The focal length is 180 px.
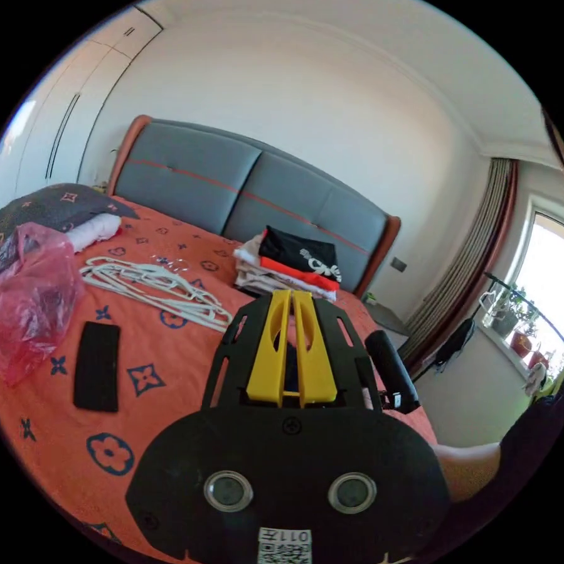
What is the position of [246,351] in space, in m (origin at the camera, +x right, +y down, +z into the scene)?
(-0.017, 0.032, 0.077)

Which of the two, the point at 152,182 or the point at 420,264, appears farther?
the point at 420,264

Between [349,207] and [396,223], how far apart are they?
388mm

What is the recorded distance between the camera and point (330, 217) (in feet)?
3.501

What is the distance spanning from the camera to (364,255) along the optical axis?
45.55 inches

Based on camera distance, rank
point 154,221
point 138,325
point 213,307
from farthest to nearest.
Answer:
point 154,221 → point 213,307 → point 138,325

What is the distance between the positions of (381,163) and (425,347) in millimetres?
1664

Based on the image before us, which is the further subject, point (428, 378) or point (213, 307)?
point (428, 378)

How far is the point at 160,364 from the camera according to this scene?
27.1 centimetres

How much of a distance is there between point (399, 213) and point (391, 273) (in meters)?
0.547

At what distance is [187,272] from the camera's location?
571mm

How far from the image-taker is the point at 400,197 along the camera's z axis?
3.994ft

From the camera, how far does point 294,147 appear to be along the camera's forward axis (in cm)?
110.0

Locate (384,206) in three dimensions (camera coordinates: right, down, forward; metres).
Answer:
(0.851, -0.639, 1.248)

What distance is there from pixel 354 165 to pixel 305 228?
2.326ft

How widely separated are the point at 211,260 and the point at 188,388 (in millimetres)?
575

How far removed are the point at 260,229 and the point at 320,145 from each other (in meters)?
0.827

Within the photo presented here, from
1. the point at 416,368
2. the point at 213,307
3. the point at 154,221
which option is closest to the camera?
the point at 213,307

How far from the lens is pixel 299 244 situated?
681mm

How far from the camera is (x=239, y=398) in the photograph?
2.30 inches

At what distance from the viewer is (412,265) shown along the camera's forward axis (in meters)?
1.416

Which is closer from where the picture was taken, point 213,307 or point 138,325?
point 138,325

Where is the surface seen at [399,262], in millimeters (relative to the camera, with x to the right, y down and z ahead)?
(1078, -189, 1410)
